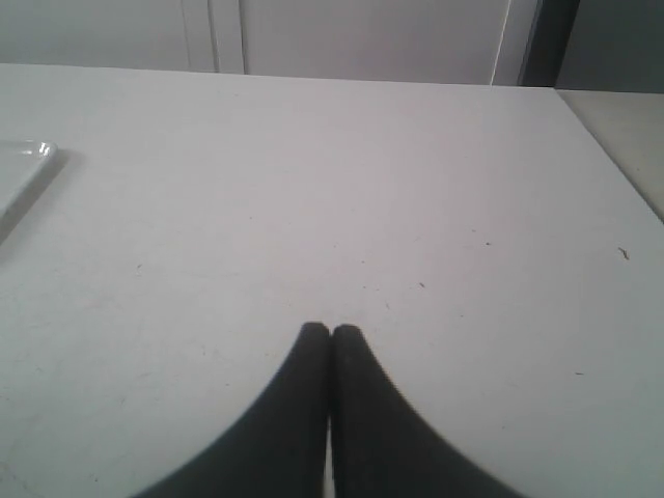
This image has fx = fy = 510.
1. What's the distance from my viewpoint to point (226,100)? Use a full sentence.
The distance from the camera to point (226,100) comes out to 65 centimeters.
2. Tell me the distance from the camera to point (525,247). Tell me briefly.
The z-distance from the camera to point (525,247) is 42 centimeters.
3. How far from the camera would you say point (443,459) is? Tell me briefly.
The camera is separated from point (443,459) by 7 centimeters.
4. Check whether the distance from the camera to point (568,418) exceeds 20 centimeters. (Y/N)
Y.
